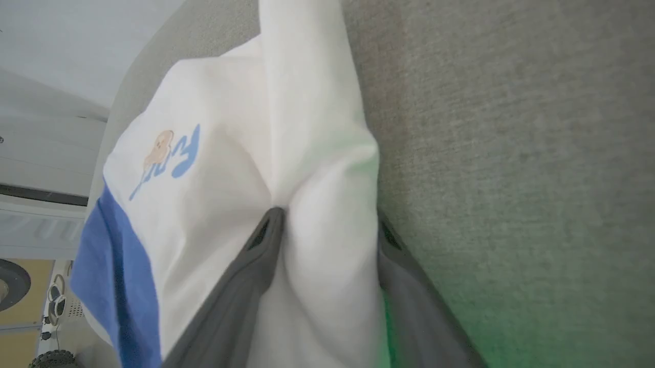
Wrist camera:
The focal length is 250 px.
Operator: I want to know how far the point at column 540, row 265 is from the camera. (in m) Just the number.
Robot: 0.067
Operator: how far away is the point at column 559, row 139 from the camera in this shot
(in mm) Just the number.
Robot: 67
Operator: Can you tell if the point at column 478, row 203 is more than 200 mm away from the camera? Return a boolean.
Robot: false
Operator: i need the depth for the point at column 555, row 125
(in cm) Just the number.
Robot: 6.7
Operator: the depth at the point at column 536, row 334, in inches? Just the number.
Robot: 2.6
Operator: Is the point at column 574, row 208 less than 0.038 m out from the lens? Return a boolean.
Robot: false
